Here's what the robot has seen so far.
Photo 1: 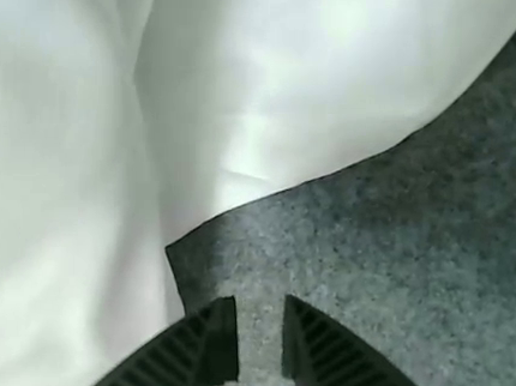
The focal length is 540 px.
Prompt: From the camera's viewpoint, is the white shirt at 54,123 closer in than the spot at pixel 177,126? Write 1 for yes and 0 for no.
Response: 1

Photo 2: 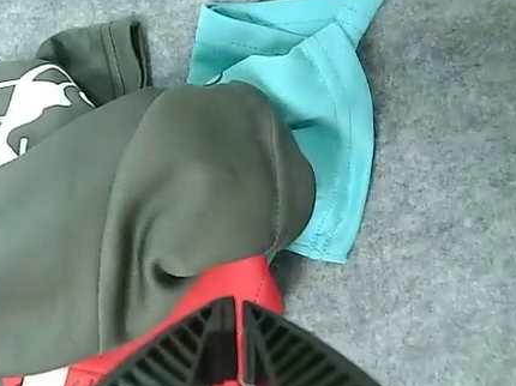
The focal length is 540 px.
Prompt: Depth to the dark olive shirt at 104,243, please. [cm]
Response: approx. 18.9cm

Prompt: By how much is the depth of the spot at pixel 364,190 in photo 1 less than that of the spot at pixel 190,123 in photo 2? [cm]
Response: 4.0cm

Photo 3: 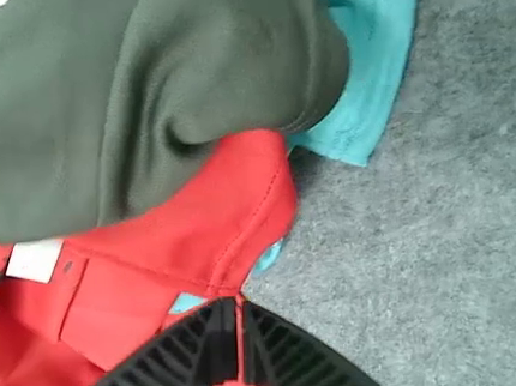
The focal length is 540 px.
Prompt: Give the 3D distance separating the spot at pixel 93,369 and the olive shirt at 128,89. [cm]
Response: approx. 15.5cm

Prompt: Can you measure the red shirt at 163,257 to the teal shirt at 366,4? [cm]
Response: approx. 12.8cm

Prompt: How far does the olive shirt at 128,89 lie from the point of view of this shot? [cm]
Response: approx. 17.0cm

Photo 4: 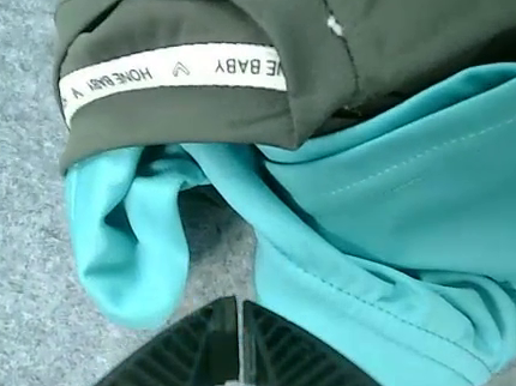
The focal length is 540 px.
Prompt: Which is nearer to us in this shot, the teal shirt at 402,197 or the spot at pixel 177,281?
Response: the teal shirt at 402,197

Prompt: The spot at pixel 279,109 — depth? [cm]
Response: approx. 13.5cm

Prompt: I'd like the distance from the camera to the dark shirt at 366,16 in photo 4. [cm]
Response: approx. 13.3cm

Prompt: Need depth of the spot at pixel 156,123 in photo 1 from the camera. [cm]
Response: approx. 15.2cm

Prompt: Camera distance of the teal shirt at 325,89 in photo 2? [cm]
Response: approx. 23.1cm

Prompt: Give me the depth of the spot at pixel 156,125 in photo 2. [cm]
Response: approx. 19.2cm

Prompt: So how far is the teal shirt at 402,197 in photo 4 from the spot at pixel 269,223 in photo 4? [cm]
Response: approx. 3.9cm

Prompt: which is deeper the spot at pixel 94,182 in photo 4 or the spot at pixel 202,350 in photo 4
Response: the spot at pixel 94,182 in photo 4

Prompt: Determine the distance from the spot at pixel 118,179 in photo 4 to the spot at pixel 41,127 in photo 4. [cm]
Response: approx. 8.3cm

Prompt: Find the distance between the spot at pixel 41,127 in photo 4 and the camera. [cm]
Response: approx. 23.2cm

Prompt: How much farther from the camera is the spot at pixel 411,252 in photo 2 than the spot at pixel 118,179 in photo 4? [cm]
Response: 8.8cm

